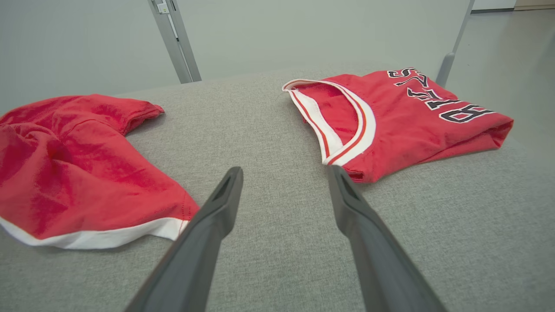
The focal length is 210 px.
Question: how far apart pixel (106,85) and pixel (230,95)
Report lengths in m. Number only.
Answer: 0.649

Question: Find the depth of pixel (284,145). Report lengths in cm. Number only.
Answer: 24.5

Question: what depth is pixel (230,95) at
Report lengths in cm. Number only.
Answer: 35.1

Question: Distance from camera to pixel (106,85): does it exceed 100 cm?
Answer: no

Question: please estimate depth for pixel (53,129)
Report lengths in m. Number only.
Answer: 0.249

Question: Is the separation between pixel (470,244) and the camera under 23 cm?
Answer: yes

